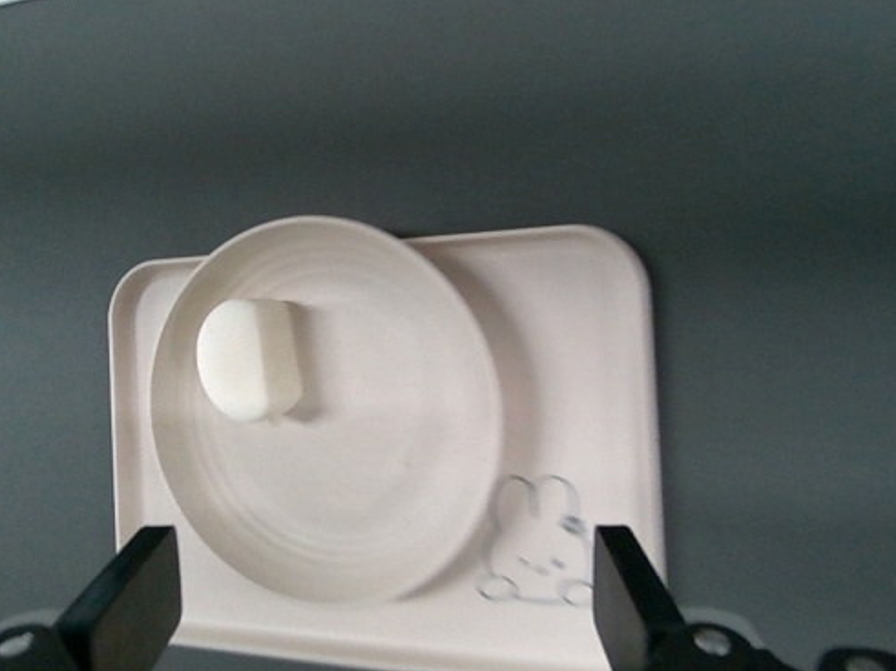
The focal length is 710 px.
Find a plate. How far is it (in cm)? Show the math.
Pixel: (343, 500)
Edge pixels: (325, 217), (325, 600)
Span in the image = 600 - 217 = 383 px
Real span ~ 20.7 cm
Depth = focal length * real span / span in the image = 710 * 20.7 / 383 = 38.4 cm
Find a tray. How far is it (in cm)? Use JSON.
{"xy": [557, 294], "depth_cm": 34.8}
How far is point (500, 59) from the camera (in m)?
0.361
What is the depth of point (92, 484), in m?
0.436
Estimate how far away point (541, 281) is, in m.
0.351
